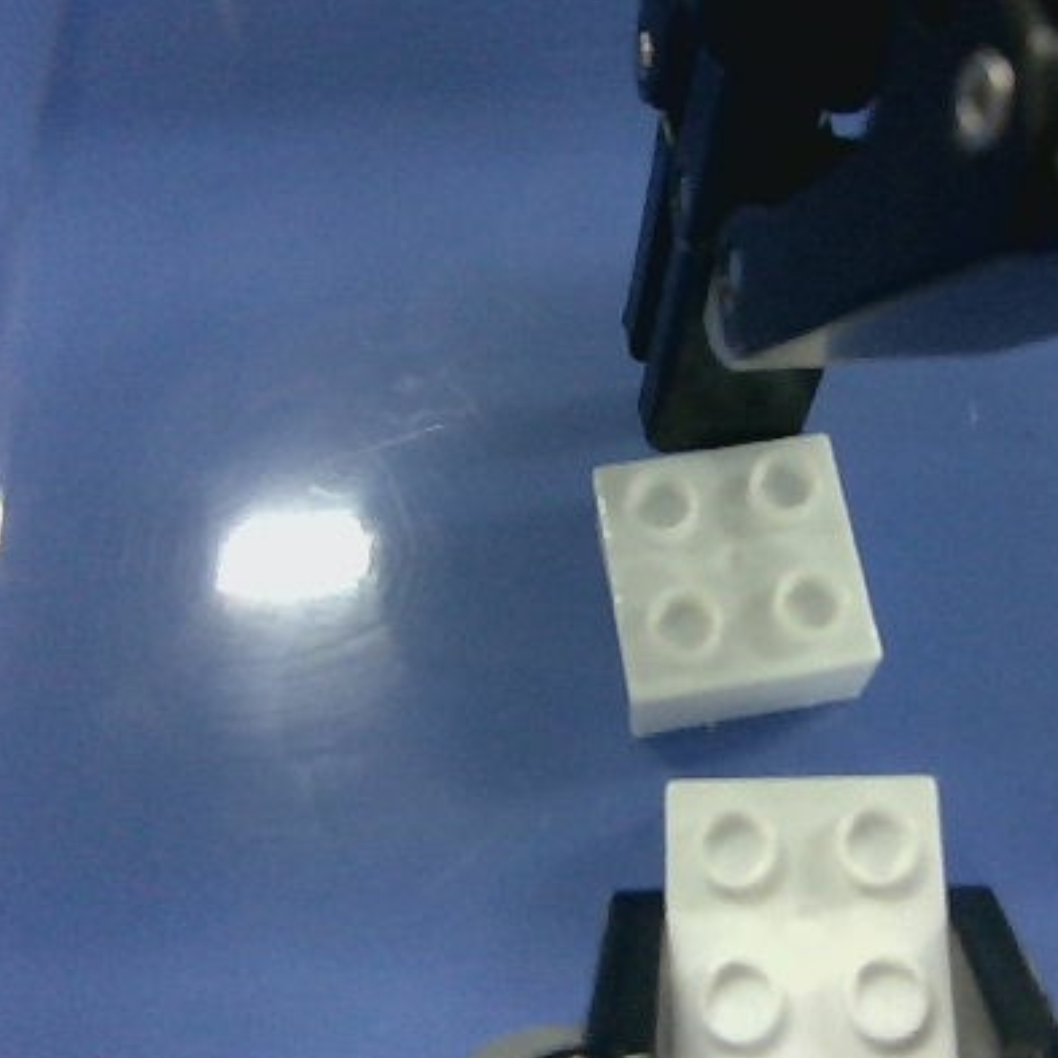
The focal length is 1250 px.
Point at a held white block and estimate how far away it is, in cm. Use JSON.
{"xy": [808, 954], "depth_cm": 13.8}
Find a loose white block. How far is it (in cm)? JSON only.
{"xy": [733, 580], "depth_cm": 15.6}
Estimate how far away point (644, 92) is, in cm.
13.3
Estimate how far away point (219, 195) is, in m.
0.200
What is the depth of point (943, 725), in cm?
17.2
